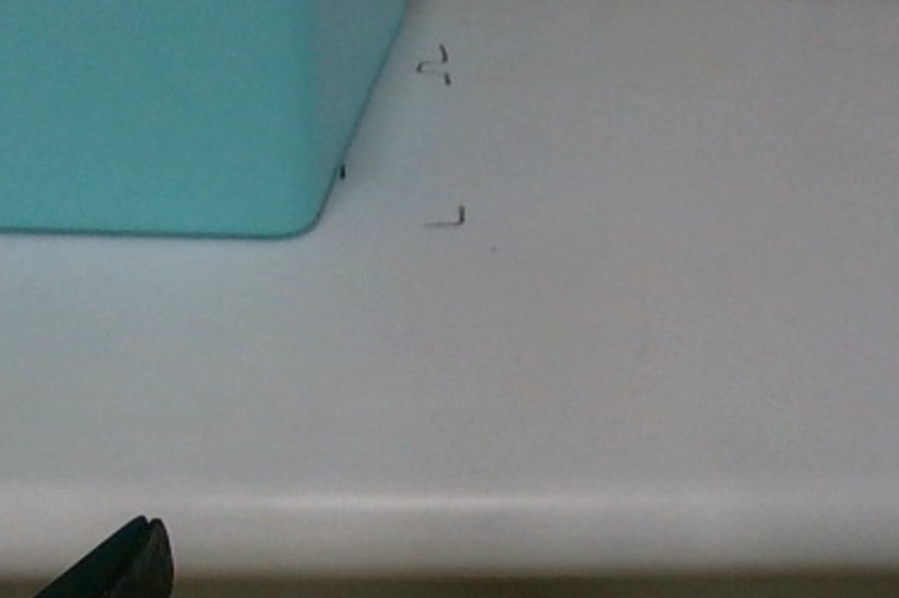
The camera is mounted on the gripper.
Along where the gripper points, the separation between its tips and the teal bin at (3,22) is 21.0 cm.
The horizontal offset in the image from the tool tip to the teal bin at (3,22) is 14.1 cm left.
